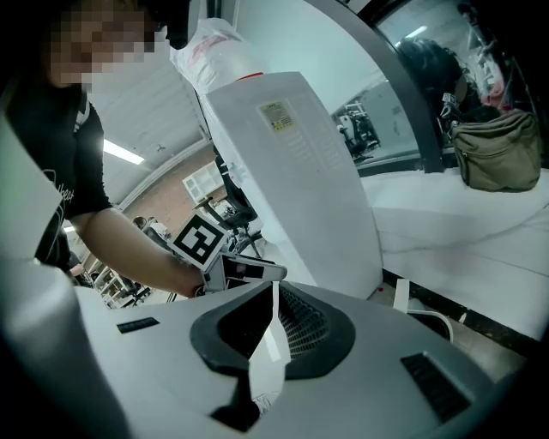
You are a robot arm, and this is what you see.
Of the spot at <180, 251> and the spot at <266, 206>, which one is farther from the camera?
spot at <266, 206>
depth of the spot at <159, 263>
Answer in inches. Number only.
5.8
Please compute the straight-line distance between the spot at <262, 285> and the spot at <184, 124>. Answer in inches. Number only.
141.8
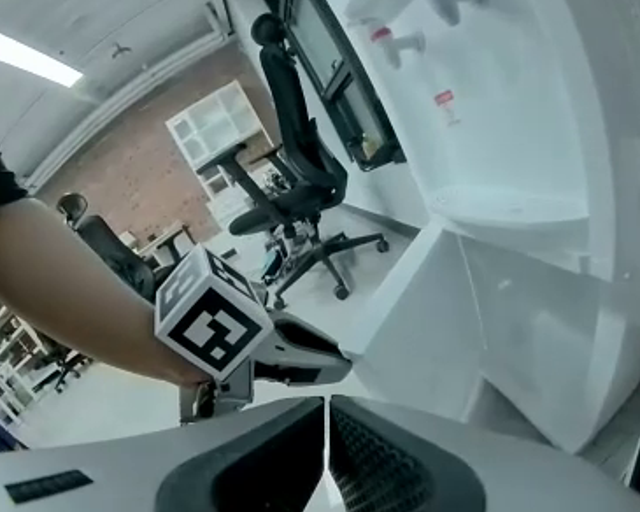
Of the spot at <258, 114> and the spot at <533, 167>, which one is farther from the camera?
spot at <258, 114>
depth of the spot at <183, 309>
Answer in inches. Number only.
6.9
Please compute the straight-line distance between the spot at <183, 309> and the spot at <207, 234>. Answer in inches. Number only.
138.1
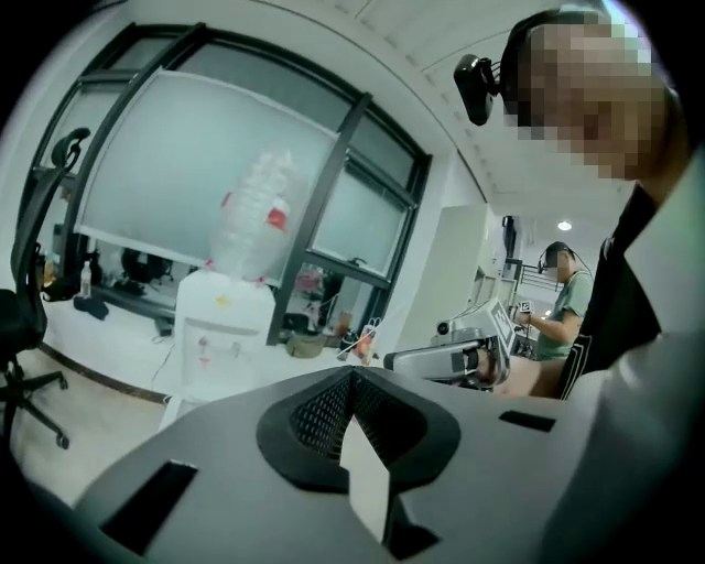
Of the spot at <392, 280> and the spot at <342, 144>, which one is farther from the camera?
spot at <392, 280>
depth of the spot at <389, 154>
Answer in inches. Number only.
52.7
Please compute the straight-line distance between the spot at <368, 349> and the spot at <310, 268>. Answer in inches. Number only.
31.6
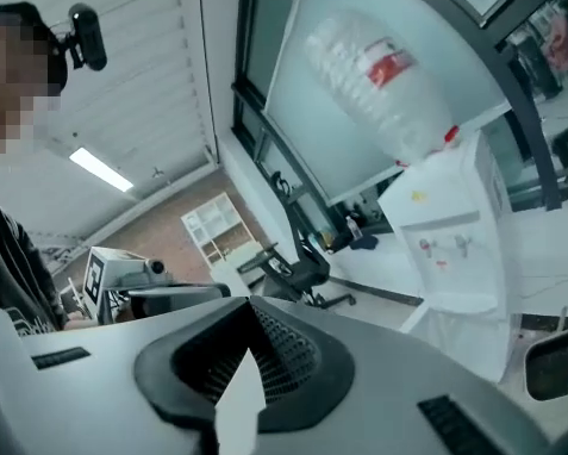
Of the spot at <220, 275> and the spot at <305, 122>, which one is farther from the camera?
spot at <220, 275>
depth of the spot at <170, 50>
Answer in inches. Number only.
40.3
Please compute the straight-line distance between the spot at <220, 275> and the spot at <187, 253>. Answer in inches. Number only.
34.5
